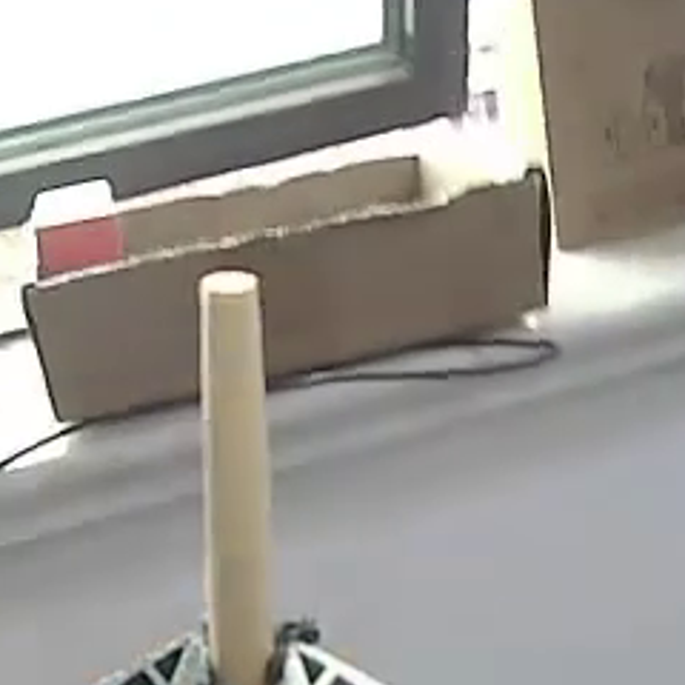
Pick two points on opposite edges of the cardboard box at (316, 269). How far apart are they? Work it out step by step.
Real size ≈ 17.6 cm
Edge pixels: (33, 331), (546, 219)
Size in the image = √((546 - 33)² + (331 - 219)²) = 525 px
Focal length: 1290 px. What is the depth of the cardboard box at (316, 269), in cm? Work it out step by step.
Depth = focal length × real size / size in the image = 1290 × 17.6 / 525 = 43.2 cm
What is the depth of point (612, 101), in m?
0.508
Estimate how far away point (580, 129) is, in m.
0.509
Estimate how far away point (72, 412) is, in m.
0.433
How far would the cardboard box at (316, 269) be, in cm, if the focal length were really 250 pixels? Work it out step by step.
Depth = focal length × real size / size in the image = 250 × 17.6 / 525 = 8.4 cm
